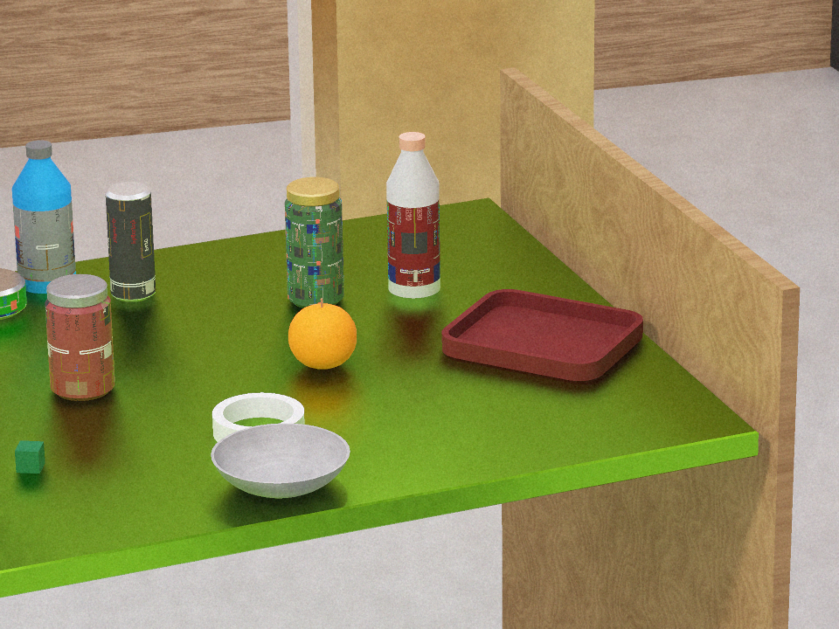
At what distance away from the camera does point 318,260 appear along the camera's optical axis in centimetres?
383.7

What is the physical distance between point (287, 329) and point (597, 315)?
1.168ft

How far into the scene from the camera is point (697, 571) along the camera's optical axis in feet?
12.484

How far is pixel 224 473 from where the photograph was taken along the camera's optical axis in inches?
133.58

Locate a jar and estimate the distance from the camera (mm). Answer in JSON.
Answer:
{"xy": [314, 242], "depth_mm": 3828}

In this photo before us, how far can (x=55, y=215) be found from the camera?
388.9cm

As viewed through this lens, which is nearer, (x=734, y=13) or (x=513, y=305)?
(x=513, y=305)

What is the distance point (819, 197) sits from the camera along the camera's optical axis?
249.52 inches

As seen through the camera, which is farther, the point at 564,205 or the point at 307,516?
the point at 564,205

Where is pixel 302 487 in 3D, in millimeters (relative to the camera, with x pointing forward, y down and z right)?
(3376, 176, -119)

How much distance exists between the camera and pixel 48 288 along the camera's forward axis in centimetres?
361.1

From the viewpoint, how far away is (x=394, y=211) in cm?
386.1

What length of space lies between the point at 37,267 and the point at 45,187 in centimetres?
10.0

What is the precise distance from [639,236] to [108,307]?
0.628 meters

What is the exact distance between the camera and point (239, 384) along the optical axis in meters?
3.675

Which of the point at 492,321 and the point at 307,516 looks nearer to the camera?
the point at 307,516

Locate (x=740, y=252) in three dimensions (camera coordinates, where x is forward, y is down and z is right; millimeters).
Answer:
(3576, -66, 346)

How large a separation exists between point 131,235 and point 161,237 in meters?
2.345
